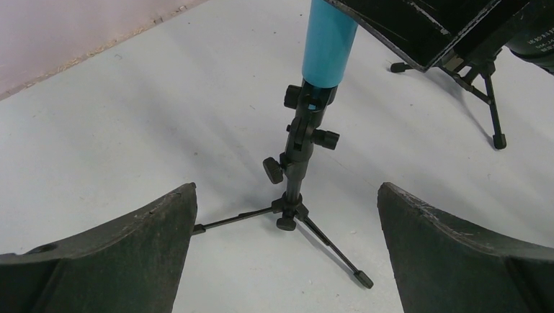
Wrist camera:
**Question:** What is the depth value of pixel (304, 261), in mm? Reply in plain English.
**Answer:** The camera is separated from pixel (304, 261) by 356 millimeters.

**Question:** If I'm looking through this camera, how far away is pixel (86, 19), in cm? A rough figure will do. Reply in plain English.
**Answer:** In this image, the depth of pixel (86, 19) is roughly 47 centimeters.

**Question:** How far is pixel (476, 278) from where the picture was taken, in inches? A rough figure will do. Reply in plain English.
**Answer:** Along the camera's viewing axis, pixel (476, 278) is 3 inches out.

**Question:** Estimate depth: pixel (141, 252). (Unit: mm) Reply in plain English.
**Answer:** The depth of pixel (141, 252) is 96 millimeters.

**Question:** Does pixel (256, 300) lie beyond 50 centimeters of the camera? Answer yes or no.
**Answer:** No

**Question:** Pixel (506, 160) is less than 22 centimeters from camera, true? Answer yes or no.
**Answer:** No

